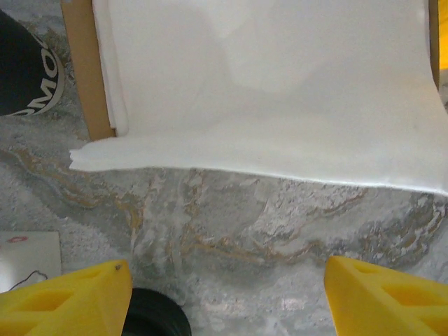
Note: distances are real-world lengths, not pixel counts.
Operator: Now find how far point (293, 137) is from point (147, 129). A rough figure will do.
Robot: 0.11 metres
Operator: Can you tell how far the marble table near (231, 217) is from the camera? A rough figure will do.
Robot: 0.23 metres
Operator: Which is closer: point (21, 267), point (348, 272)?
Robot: point (348, 272)
